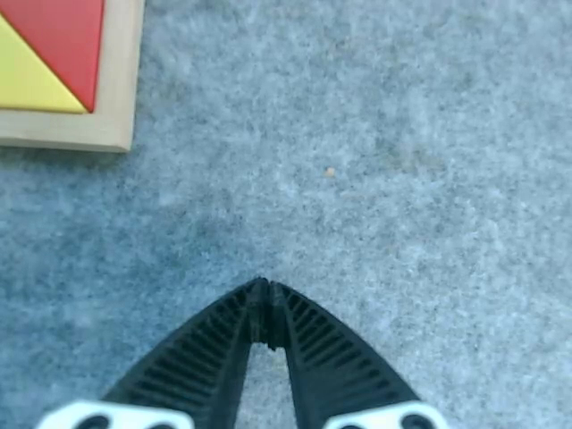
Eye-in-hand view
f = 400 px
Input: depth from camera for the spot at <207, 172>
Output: 13.4 cm.
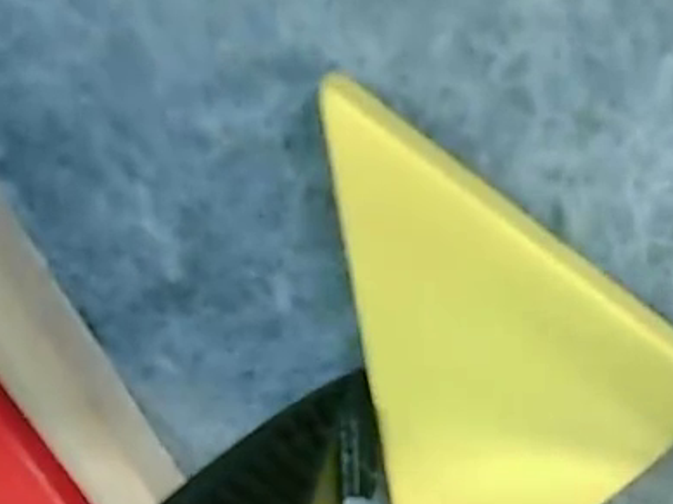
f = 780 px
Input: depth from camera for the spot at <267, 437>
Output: 10.2 cm.
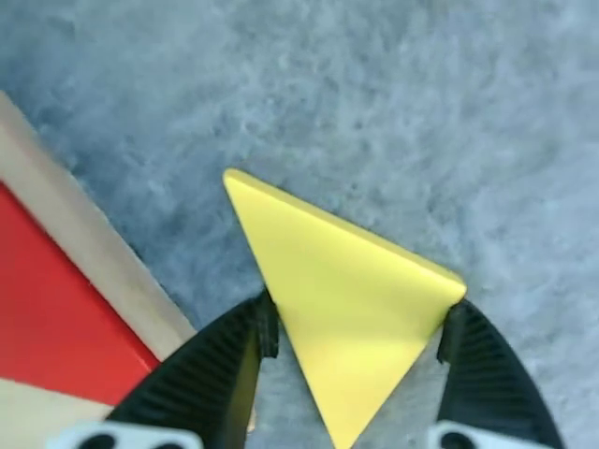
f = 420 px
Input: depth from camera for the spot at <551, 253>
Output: 11.2 cm.
